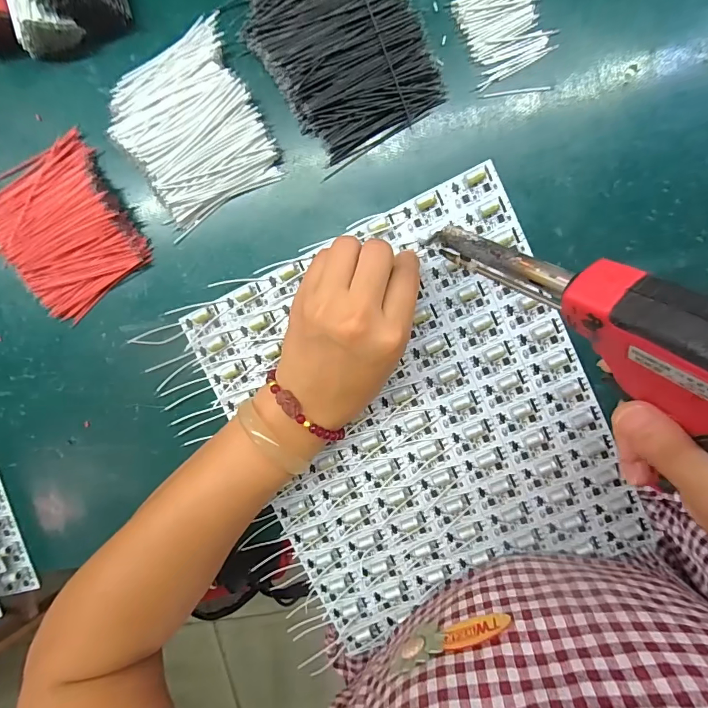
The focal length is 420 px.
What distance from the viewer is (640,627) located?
209mm

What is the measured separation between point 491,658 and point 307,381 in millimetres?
175

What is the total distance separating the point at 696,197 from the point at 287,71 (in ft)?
0.898

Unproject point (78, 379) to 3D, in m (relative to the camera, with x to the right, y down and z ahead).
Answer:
(-0.212, 0.020, 0.321)

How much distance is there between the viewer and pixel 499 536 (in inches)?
12.11

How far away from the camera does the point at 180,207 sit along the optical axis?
29.0 cm

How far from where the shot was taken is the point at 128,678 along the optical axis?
250 millimetres

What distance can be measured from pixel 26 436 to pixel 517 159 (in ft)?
1.366

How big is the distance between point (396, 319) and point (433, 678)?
0.189 meters

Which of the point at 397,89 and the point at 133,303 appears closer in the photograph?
the point at 397,89

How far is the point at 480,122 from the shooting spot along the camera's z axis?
0.275 metres

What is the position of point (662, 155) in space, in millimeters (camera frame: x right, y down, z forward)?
(199, -128, 269)

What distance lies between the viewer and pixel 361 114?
27.5 centimetres

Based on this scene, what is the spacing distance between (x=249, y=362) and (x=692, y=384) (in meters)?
0.255

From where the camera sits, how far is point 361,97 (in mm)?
270

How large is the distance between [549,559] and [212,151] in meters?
0.357

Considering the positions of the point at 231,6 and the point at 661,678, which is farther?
the point at 231,6

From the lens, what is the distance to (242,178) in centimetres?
28.8

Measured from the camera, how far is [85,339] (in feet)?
1.032

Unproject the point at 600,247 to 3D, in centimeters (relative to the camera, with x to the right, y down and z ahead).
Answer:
(16.6, -7.2, 28.1)

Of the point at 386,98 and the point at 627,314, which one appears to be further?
the point at 386,98
